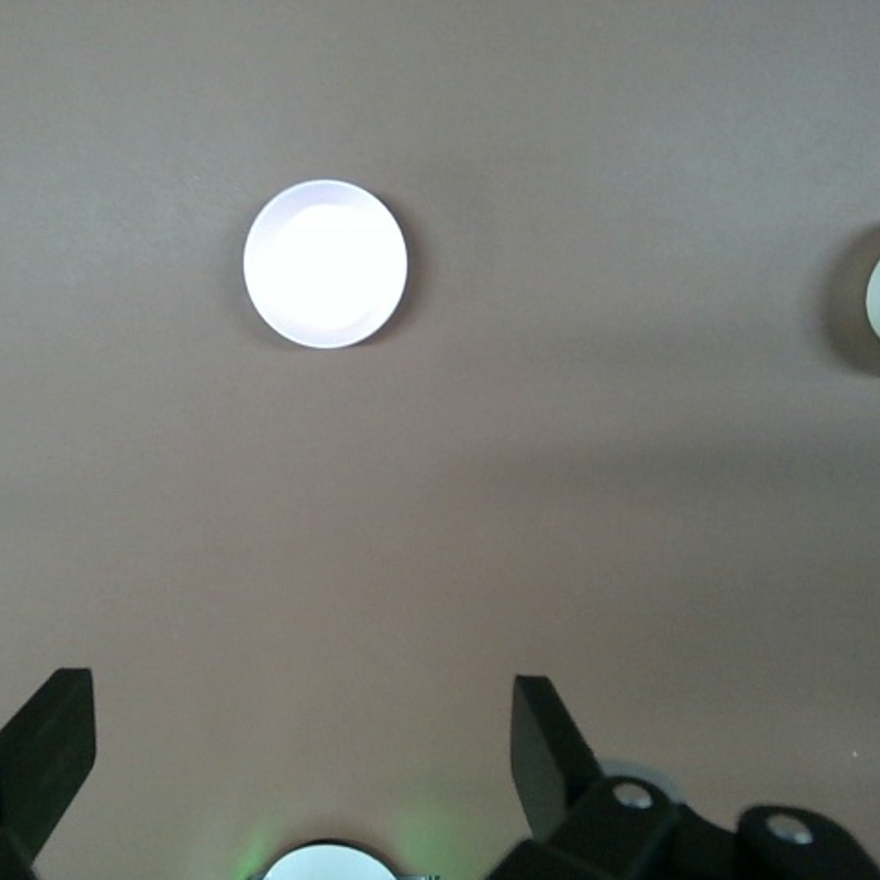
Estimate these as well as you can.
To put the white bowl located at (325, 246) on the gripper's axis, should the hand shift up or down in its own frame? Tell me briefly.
It's up.
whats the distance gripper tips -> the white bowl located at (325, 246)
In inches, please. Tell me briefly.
About 17.3 inches.
